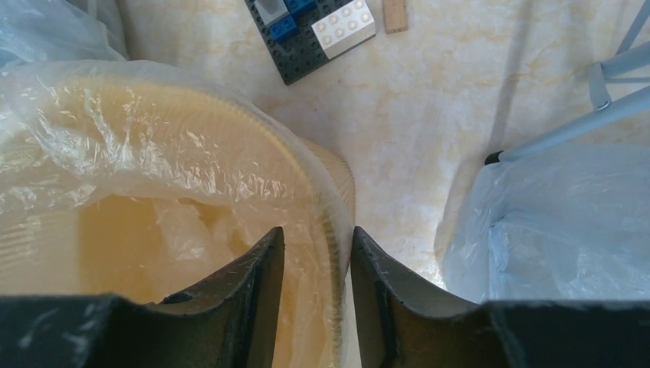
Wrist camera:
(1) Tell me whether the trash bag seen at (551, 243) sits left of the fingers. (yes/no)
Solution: No.
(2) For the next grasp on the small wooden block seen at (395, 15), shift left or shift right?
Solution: Right.
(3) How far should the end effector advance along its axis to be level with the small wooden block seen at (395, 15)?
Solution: 32.3 centimeters.
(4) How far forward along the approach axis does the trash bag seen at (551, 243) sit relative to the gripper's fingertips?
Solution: 6.7 centimeters.
